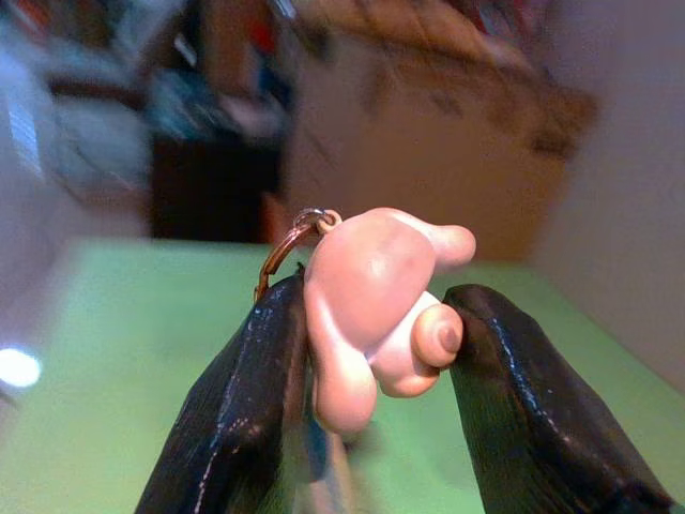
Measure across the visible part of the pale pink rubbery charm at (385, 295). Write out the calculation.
True span ≈ 4.4 cm
Endpoints: (365, 425), (398, 211)
Span in pixels = √((398 − 365)² + (425 − 211)²) = 217 px
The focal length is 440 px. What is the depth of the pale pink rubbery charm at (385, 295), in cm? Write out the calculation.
Depth = focal length × true span / span in pixels = 440 × 4.4 / 217 = 8.9 cm
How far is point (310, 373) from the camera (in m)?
0.086
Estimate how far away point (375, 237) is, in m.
0.090
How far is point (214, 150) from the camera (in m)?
0.815
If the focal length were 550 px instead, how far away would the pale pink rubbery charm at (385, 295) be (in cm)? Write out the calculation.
Depth = focal length × true span / span in pixels = 550 × 4.4 / 217 = 11.2 cm
